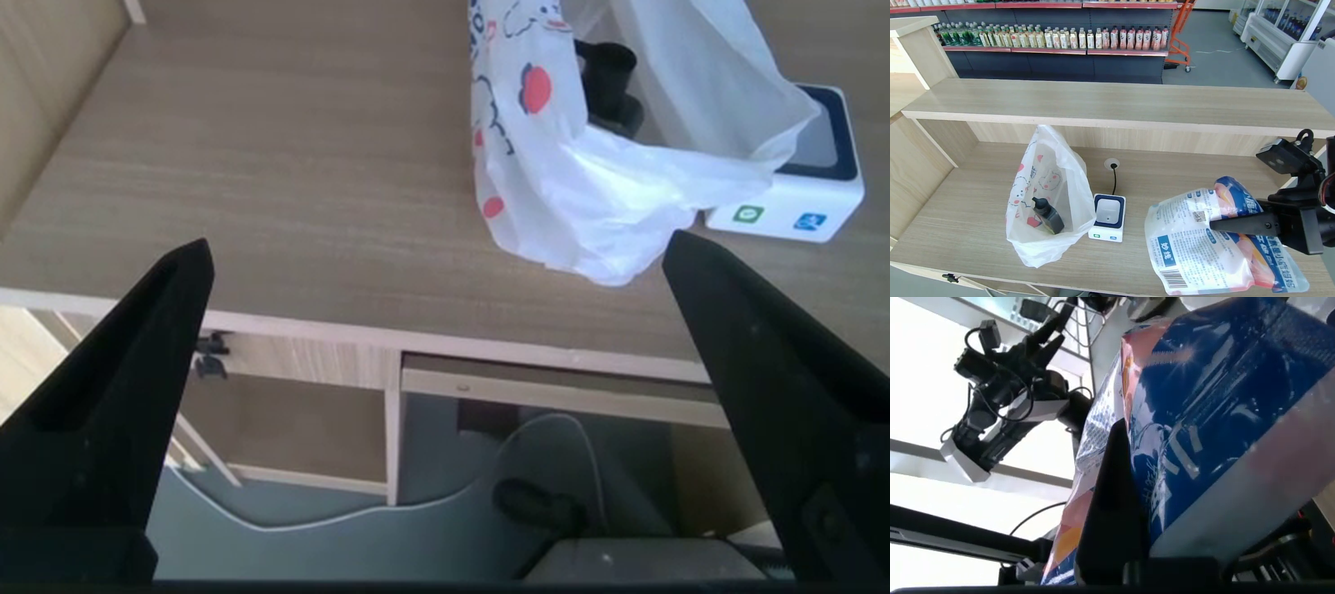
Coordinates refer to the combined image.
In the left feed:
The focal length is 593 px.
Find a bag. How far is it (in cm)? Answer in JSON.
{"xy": [580, 109], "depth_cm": 31.6}
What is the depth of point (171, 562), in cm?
98.9
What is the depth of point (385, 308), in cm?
42.7
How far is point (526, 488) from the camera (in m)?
1.037
